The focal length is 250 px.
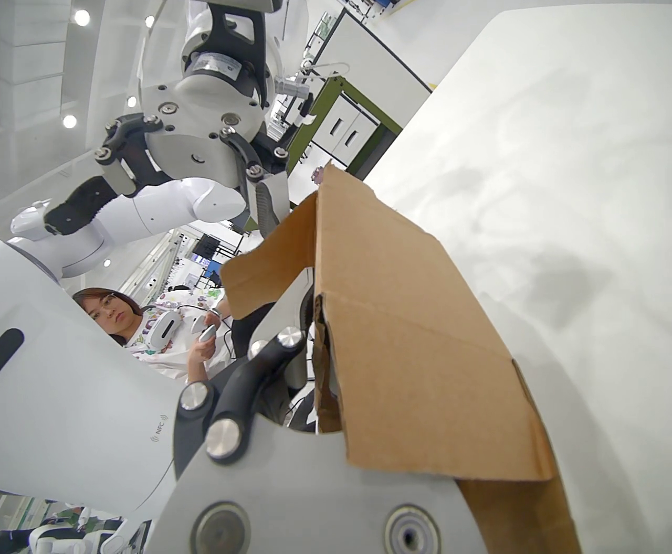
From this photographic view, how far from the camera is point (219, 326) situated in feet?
3.190

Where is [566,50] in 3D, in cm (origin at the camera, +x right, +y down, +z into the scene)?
(27.5, -24.6, 24.9)

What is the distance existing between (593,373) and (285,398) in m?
0.197

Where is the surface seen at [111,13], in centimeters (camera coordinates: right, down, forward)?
(-332.3, -386.5, 335.3)

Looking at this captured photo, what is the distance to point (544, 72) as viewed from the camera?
0.267 metres

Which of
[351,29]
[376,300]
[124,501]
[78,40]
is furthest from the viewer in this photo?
[78,40]

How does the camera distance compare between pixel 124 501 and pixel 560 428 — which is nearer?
pixel 560 428

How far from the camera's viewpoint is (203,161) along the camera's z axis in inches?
6.32

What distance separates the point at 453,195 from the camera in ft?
1.065

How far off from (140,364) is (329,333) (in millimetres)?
502

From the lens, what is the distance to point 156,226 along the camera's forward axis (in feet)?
1.552

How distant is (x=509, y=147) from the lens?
274mm

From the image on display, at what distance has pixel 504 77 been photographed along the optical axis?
12.69 inches

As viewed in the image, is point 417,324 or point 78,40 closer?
point 417,324

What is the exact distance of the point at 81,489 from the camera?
0.951 feet

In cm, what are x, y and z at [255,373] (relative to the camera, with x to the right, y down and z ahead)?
(-2.2, 3.2, 7.4)

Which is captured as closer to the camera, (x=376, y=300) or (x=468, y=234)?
(x=376, y=300)

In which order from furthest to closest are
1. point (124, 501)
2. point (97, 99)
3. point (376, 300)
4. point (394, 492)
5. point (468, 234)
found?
point (97, 99) > point (124, 501) > point (468, 234) > point (376, 300) > point (394, 492)

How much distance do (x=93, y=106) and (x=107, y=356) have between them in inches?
239.94

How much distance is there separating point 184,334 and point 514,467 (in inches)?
43.66

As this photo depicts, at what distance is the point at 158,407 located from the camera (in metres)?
0.381

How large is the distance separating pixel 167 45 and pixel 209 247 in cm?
419.8

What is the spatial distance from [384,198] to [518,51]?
0.288 metres
